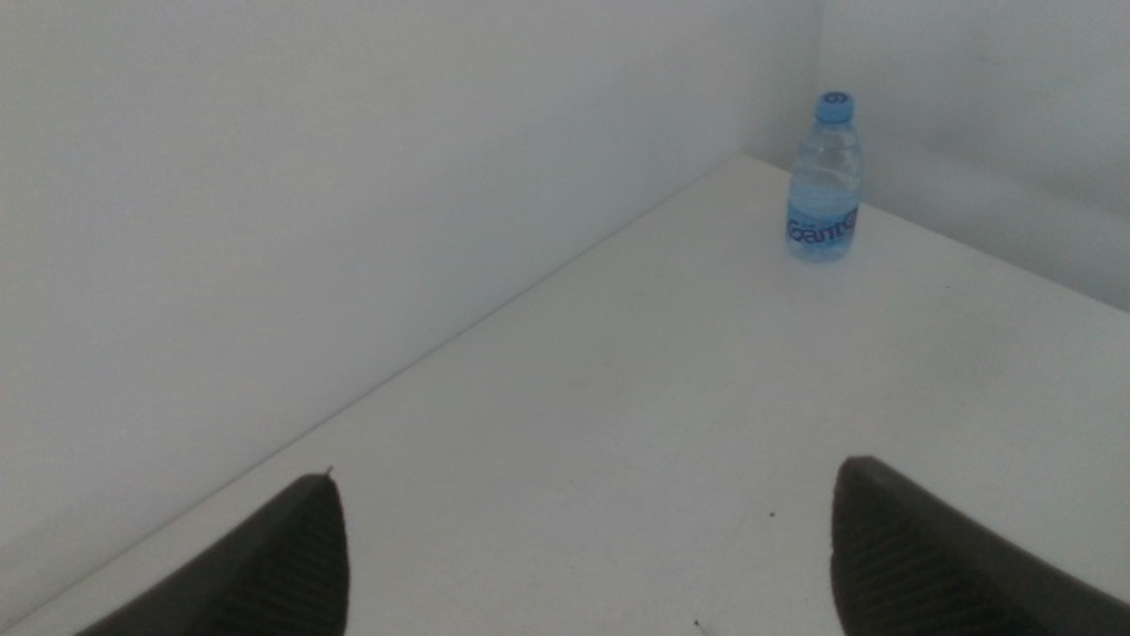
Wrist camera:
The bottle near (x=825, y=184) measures 6 cm across.
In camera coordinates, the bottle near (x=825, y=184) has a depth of 72 cm.
